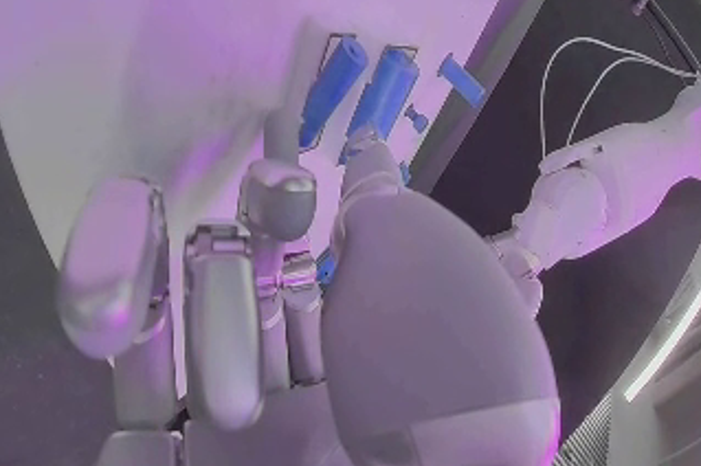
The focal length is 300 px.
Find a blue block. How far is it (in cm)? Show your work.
Pixel: (390, 89)
Edges: (365, 88), (402, 107)
Span in the image = √((402 - 365)² + (107 - 88)²) = 42 px
Real span ≈ 2.3 cm
Distance from the camera = focal length × real span / span in the image = 300 × 2.3 / 42 = 16.4 cm
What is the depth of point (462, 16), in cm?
22.9
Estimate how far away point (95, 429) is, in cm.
18.6
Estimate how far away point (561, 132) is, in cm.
60.7
